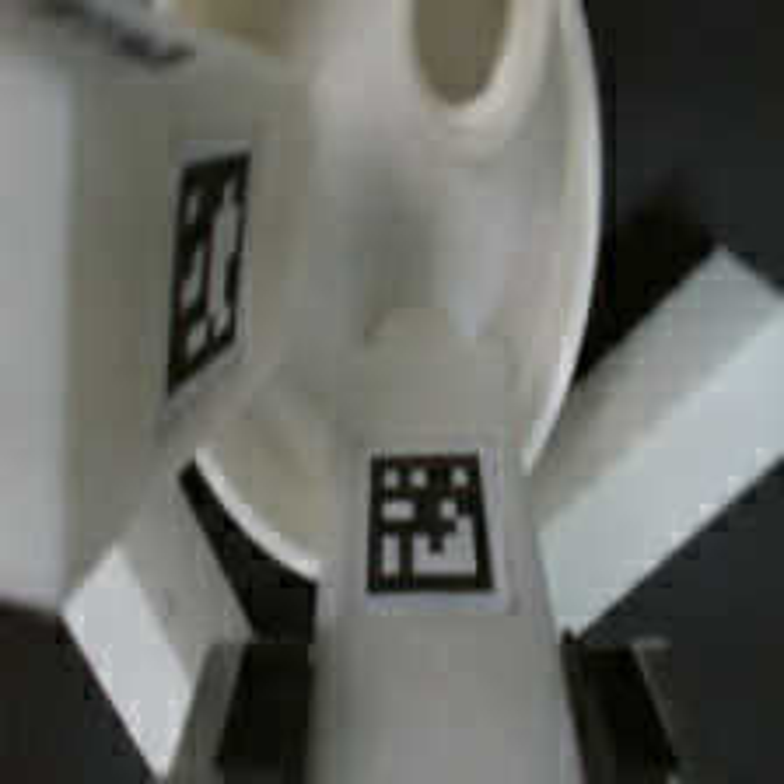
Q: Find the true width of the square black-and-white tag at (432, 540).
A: 2.1 centimeters
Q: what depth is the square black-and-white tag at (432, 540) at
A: 8.1 centimeters
